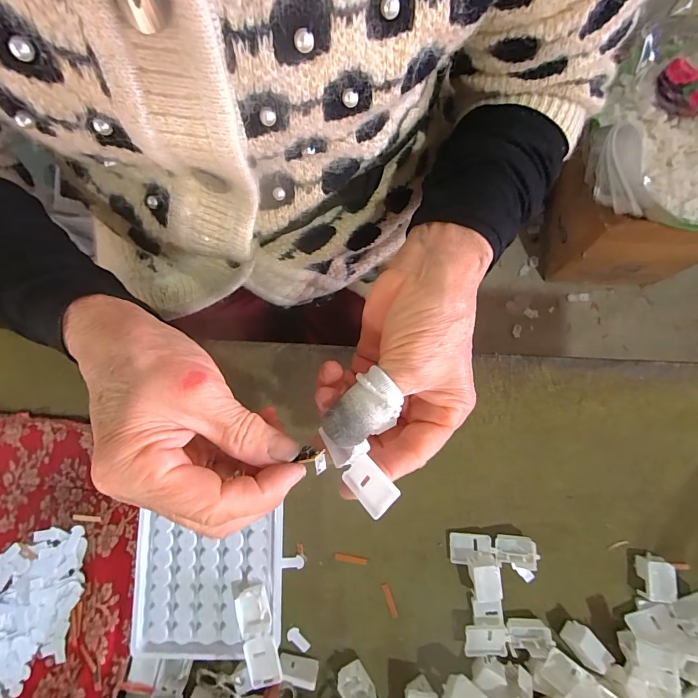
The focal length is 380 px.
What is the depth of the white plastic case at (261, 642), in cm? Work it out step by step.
Edge pixels: (248, 583), (267, 687)
Real size ≈ 6.8 cm
Apparent size = √((267 − 248)² + (687 − 583)²) = 106 px
Depth = focal length × real size ÷ apparent size = 380 × 6.8 ÷ 106 = 24.4 cm
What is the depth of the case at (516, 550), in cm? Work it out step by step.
Edge pixels: (494, 546), (539, 557)
Real size ≈ 3.2 cm
Apparent size = √((539 − 494)² + (557 − 546)²) = 46 px
Depth = focal length × real size ÷ apparent size = 380 × 3.2 ÷ 46 = 26.4 cm
